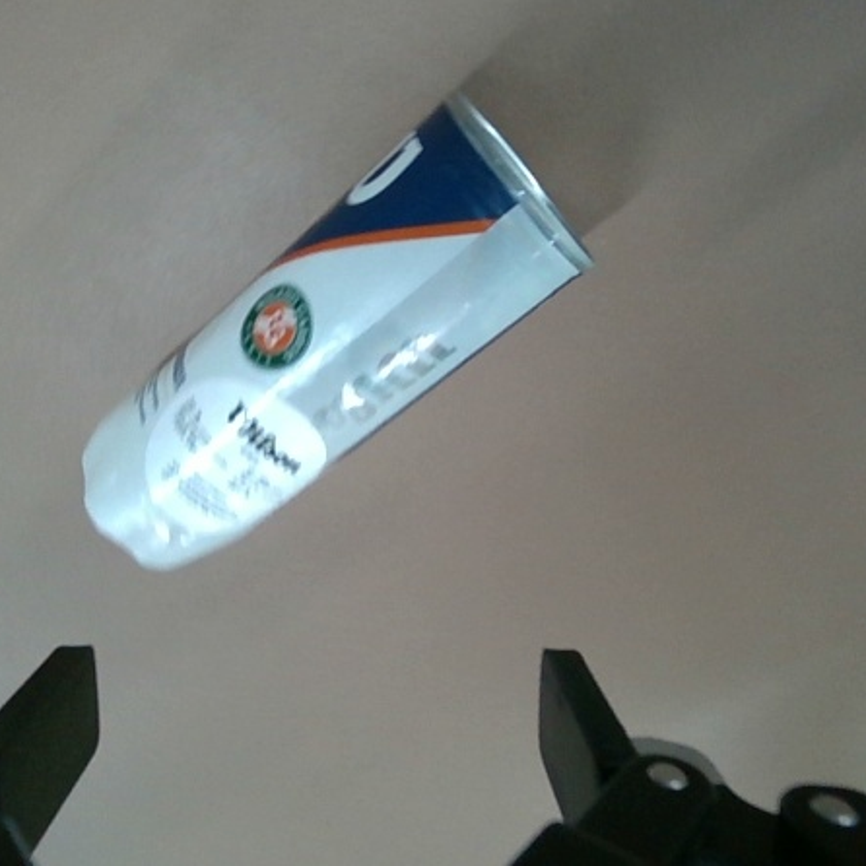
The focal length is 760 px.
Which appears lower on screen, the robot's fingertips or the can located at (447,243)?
In the image, the robot's fingertips appear lower than the can located at (447,243).
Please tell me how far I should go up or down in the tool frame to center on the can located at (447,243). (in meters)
It's 0.107 meters up in the gripper's frame.
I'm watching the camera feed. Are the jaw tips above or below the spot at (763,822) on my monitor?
The jaw tips appear above the spot at (763,822) in the picture.
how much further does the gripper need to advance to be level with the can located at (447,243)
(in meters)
0.082 meters in the pointing direction.
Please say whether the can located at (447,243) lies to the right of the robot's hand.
yes
